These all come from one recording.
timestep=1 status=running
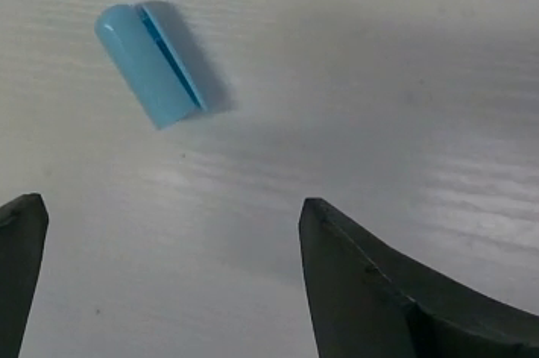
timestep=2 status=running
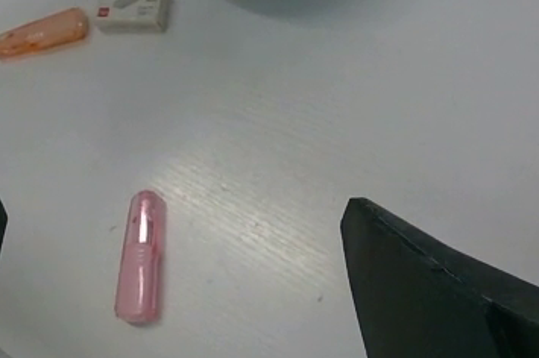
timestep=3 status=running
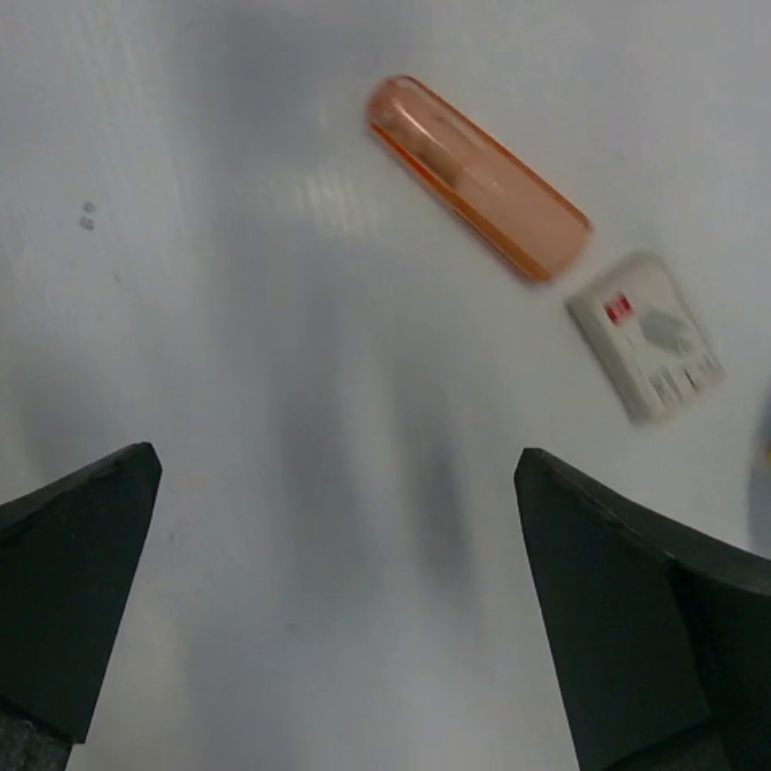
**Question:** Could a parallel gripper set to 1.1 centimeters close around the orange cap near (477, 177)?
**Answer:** No

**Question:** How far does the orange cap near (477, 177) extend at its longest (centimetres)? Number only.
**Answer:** 8.5

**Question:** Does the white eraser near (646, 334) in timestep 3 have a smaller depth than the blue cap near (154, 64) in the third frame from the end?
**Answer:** No

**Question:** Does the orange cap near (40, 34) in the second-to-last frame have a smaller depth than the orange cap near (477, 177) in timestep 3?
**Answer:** No

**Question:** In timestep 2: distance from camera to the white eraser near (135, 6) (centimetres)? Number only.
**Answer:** 45.0

